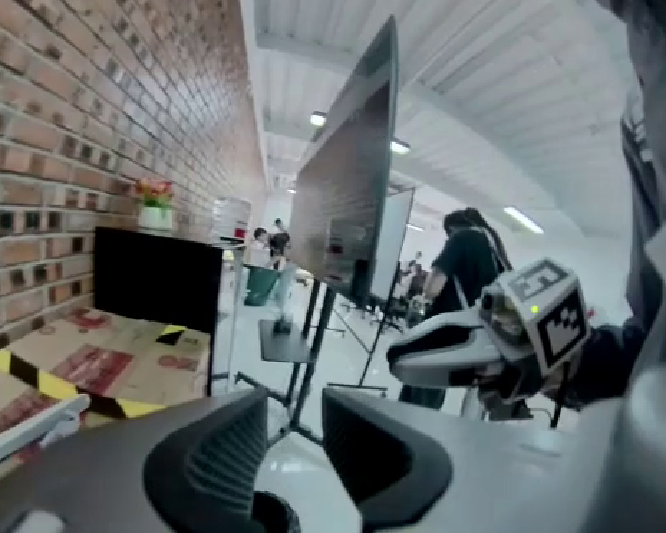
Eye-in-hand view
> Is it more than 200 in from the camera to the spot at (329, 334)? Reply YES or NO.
NO
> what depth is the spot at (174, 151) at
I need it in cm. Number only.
72.5
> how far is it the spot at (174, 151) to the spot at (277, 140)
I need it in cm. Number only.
324.7
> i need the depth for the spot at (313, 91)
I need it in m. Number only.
2.180
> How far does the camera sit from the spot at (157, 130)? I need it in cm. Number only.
55.9
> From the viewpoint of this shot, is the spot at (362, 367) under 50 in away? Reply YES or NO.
NO
